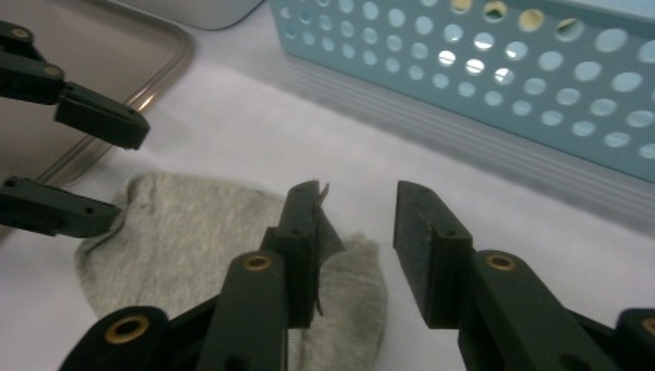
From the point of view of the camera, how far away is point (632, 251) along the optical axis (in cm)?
15.6

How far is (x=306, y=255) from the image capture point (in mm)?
74

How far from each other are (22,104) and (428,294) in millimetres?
305

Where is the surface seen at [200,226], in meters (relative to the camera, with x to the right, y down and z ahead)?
(-0.067, 0.022, 0.178)

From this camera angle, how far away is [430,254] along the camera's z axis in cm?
7.4

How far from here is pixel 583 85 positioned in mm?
150

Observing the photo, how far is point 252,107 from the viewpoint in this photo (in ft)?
0.729

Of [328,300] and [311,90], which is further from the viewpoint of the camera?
[311,90]

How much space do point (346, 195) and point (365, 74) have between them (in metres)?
0.086

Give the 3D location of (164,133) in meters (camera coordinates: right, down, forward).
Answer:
(-0.105, -0.034, 0.217)

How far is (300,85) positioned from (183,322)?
19.2 cm

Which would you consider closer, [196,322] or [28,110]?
[196,322]

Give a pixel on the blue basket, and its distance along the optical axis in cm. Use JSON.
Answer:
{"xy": [501, 85], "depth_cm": 17.1}

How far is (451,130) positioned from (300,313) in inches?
6.31

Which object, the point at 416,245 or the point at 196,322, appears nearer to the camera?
the point at 196,322

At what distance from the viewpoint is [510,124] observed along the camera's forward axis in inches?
7.39

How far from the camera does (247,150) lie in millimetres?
205

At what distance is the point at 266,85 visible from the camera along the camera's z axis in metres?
0.231
